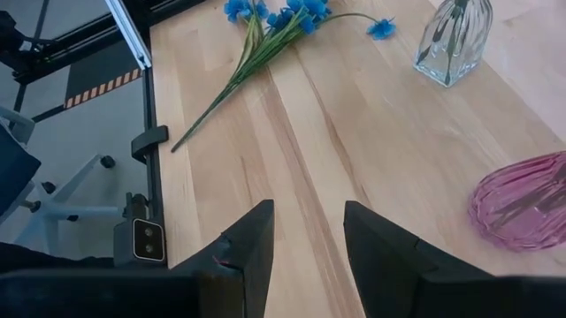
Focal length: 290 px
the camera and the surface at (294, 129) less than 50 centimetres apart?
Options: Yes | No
Yes
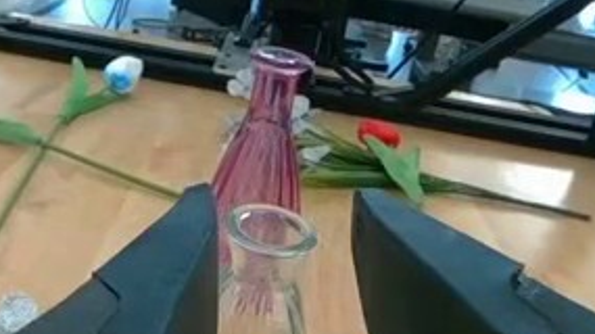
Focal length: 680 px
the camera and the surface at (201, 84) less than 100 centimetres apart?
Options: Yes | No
Yes
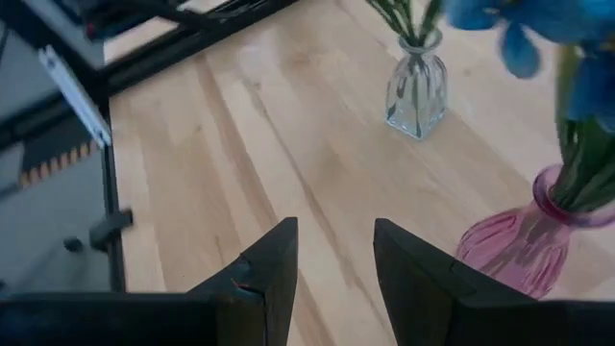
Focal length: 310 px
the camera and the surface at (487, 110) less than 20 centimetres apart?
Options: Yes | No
No
